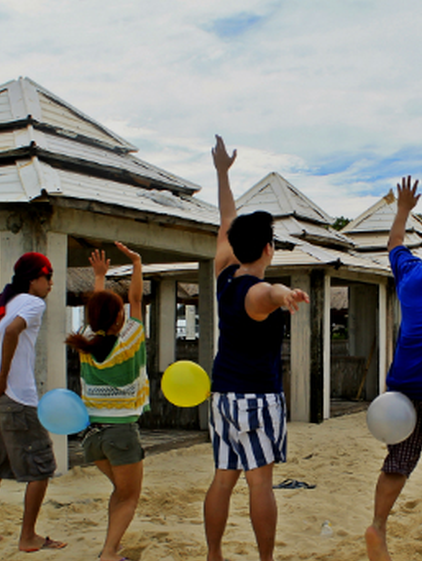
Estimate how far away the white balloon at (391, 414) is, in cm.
352.5
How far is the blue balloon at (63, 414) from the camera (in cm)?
413.3
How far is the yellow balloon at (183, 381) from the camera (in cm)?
414.8
